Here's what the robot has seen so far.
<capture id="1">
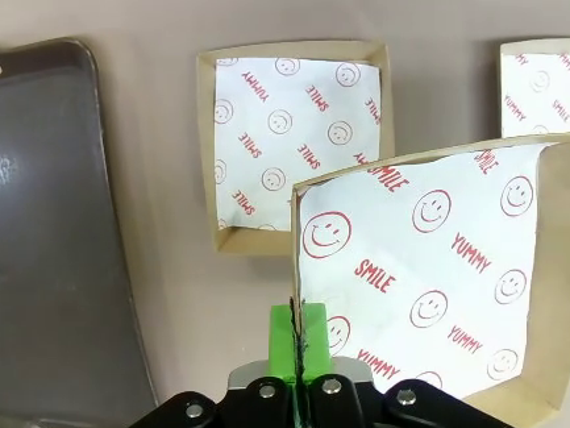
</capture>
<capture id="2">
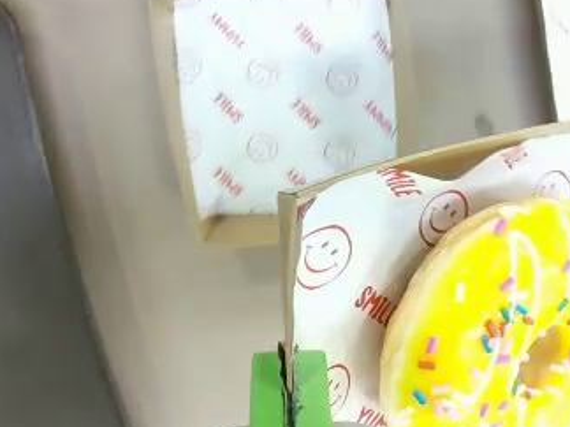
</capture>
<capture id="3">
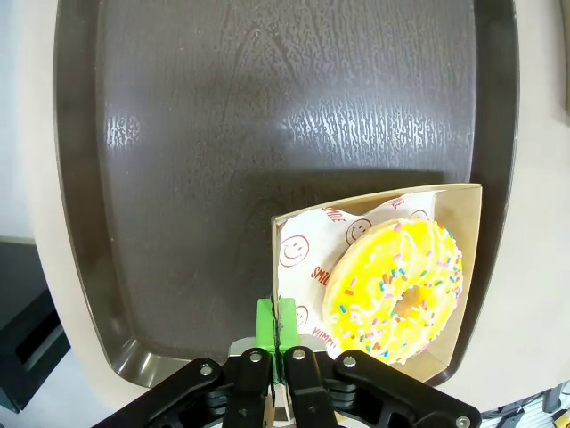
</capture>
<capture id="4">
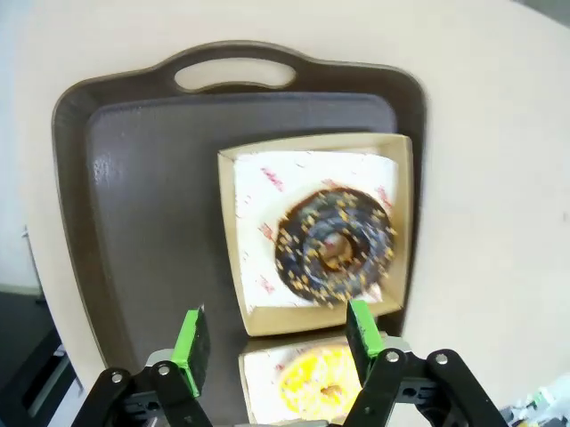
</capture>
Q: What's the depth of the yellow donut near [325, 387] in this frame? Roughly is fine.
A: 27 centimetres.
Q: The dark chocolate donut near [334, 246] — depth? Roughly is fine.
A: 23 centimetres.
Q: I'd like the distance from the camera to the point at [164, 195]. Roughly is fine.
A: 24 centimetres.
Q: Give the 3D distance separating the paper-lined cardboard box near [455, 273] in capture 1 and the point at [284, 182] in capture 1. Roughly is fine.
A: 20 centimetres.
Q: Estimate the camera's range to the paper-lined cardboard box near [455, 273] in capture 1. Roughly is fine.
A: 18 centimetres.
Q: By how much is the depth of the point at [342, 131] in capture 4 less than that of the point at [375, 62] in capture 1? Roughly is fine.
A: 9 centimetres.
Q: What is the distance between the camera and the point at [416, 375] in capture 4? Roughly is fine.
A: 10 centimetres.
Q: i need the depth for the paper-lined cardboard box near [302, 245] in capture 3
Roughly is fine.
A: 16 centimetres.
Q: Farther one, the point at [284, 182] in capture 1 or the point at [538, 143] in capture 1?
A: The point at [284, 182] in capture 1.
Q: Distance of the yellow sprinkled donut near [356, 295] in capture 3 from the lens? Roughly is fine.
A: 17 centimetres.
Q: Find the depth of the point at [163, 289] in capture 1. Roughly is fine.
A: 39 centimetres.
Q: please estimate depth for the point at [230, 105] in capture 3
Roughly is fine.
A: 18 centimetres.
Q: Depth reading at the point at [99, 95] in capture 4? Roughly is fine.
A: 20 centimetres.
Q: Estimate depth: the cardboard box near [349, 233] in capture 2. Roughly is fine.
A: 16 centimetres.
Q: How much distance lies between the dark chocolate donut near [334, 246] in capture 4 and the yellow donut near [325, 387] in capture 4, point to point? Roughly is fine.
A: 14 centimetres.
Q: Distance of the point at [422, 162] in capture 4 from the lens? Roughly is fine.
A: 23 centimetres.
